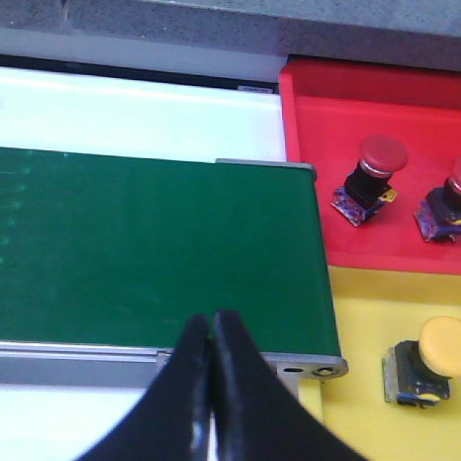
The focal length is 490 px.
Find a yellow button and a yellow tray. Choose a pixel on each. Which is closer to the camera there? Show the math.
Yellow button: pixel (451, 348), depth ≈ 28.7 cm
Yellow tray: pixel (383, 306), depth ≈ 38.6 cm
Compare the depths: 28.7 < 38.6
Closer: yellow button
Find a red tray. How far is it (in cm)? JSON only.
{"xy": [446, 116], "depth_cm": 53.1}
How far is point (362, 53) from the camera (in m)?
0.479
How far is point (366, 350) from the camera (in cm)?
36.3
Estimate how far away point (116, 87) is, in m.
0.516
